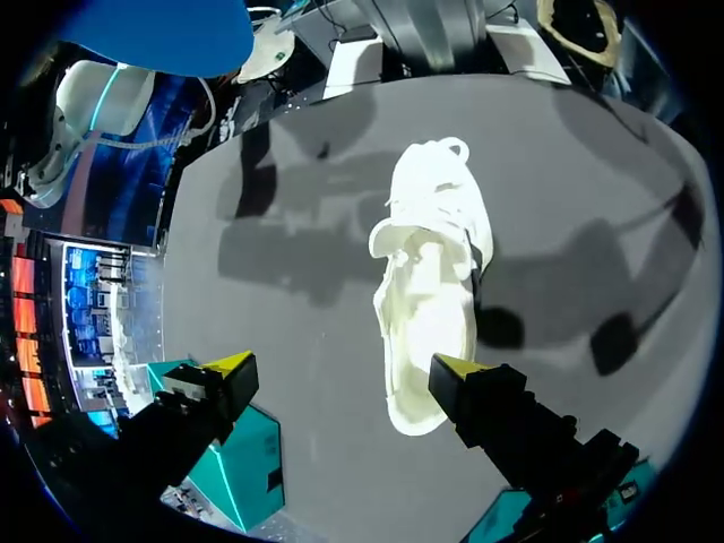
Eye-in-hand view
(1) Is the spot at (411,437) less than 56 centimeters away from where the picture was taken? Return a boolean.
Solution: True
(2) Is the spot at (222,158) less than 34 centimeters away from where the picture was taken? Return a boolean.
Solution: False
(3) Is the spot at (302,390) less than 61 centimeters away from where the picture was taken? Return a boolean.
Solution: True
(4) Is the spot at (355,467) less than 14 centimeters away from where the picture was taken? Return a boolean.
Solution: False
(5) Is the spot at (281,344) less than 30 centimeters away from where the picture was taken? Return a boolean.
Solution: False
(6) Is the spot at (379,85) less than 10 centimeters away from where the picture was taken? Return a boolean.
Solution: False
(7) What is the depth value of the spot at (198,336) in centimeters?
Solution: 50.0
